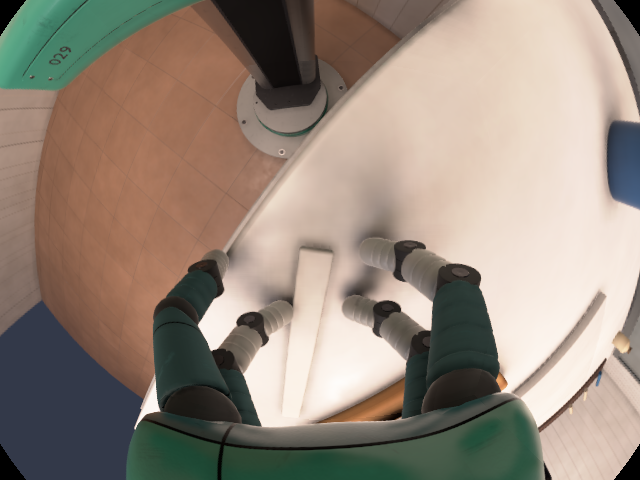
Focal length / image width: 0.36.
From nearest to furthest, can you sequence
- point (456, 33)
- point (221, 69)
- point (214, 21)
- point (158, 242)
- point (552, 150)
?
1. point (456, 33)
2. point (552, 150)
3. point (214, 21)
4. point (221, 69)
5. point (158, 242)

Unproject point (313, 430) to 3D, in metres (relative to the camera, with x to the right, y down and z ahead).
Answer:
(-0.001, 0.032, 0.029)

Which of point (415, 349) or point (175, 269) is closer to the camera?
point (415, 349)

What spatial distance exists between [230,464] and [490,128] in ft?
0.597

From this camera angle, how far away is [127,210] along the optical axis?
1001 mm

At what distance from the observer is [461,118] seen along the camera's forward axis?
0.345 ft

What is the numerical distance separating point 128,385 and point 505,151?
3498 millimetres

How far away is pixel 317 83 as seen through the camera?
703 mm

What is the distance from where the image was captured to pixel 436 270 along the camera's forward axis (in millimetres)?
81

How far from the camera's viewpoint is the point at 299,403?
181mm

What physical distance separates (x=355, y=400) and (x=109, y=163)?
1595 mm

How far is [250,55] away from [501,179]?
59.2 centimetres

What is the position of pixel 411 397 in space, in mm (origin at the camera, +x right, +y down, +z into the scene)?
(34, 59, 67)

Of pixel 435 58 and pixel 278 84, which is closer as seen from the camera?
pixel 435 58

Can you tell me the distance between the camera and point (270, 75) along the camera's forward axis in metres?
0.577

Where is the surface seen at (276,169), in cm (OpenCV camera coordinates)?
(-19.1, -31.0, 96.2)

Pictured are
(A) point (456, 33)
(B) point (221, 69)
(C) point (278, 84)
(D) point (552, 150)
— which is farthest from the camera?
(B) point (221, 69)

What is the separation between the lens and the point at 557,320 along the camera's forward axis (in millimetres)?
174

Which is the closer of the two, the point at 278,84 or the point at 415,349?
the point at 415,349

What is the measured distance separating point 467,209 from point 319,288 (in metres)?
0.107

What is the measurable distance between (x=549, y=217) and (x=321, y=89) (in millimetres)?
830

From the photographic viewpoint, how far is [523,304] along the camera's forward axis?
15.6 centimetres

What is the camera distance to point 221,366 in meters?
0.085
